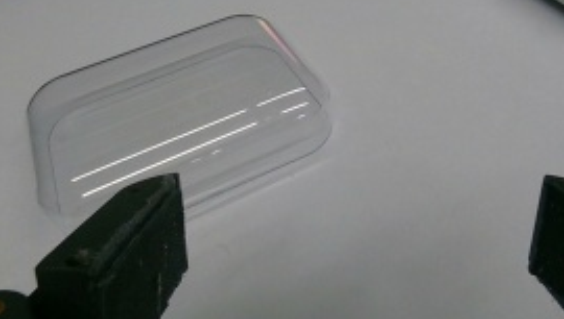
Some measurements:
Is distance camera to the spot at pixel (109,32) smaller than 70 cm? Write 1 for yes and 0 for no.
1
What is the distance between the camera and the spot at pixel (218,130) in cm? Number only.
23.4
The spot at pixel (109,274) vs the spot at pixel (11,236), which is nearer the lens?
spot at pixel (109,274)
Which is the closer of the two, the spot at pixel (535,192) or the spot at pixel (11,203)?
spot at pixel (535,192)
